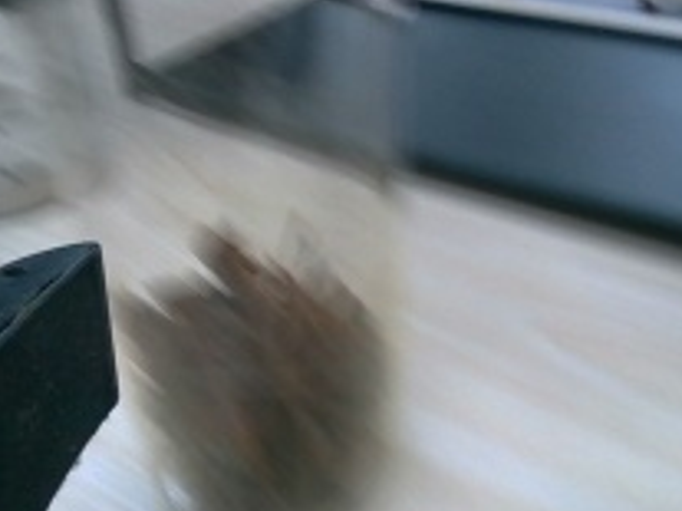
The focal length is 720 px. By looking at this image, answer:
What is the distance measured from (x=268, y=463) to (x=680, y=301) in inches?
5.83

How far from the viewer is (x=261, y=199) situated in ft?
0.401

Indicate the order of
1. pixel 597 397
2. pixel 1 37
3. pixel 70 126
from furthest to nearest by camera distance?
pixel 1 37 > pixel 597 397 > pixel 70 126

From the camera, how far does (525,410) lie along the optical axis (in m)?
0.196

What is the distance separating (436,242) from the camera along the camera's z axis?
0.860 feet

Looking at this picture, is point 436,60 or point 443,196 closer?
point 443,196

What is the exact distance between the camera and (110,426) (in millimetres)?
202

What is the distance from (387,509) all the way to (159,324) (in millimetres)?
77

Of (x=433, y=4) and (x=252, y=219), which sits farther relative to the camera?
(x=433, y=4)

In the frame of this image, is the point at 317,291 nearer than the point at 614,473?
Yes

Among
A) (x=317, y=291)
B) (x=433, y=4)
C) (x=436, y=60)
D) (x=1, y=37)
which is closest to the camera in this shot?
(x=317, y=291)

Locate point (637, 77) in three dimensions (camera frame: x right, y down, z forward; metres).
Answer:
(0.151, -0.091, 0.353)

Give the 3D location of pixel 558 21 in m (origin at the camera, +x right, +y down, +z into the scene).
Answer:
(0.133, -0.143, 0.424)

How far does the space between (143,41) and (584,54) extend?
1.079 feet

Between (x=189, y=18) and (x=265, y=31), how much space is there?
0.037 feet

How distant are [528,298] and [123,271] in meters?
0.145

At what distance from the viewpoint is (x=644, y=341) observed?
214 millimetres

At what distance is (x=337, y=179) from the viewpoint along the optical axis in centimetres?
12.8

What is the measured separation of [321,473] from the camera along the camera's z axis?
0.531 feet

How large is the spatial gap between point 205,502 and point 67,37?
10.5 centimetres

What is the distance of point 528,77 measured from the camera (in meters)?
0.362

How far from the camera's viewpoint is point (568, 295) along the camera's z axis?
0.766 ft

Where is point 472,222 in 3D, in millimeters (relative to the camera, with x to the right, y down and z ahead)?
(51, -13, 272)
